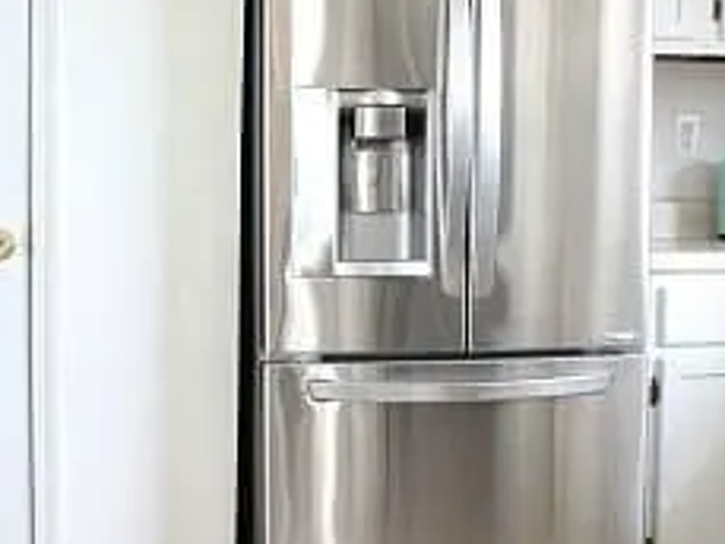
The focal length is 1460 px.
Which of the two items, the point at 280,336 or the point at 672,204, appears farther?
the point at 672,204

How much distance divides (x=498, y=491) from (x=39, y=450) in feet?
3.25

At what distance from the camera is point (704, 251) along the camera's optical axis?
3.52 metres

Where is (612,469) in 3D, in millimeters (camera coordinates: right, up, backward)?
(556, -439, -3280)

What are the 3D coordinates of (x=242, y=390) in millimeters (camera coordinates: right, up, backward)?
(-267, -262, -3246)

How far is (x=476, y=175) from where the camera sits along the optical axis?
310cm

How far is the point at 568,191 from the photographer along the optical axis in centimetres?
317

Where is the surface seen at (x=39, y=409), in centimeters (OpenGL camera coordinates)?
(-69, -29, -312)

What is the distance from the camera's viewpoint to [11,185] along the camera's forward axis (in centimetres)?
307

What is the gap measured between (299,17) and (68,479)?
1.10 metres

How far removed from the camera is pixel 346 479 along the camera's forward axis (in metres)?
3.12

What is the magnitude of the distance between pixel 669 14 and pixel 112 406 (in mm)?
1721

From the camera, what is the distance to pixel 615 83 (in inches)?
126

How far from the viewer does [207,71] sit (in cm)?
313

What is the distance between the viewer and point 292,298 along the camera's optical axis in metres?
3.07

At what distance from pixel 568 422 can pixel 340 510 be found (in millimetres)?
539

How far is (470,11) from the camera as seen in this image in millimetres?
3069

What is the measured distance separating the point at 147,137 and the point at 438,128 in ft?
2.04

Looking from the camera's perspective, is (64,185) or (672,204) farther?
(672,204)

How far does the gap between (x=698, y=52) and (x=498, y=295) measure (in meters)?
1.05
